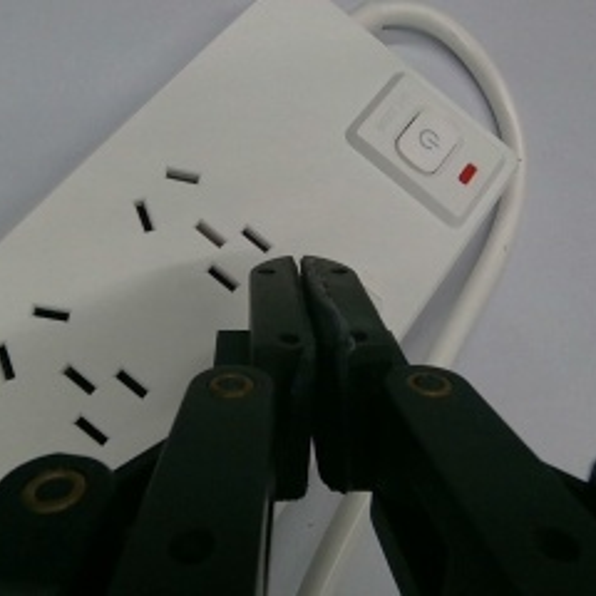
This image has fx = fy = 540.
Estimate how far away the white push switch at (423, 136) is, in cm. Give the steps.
Real size ≈ 1.3 cm
Endpoints: (410, 123), (445, 158)
Size in pixels = √((445 - 410)² + (158 - 123)²) = 49 px
Depth = focal length · real size / size in pixels = 540 · 1.3 / 49 = 14.3 cm
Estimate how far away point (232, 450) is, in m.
0.061
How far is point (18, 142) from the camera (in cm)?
14.8
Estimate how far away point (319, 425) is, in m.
0.085
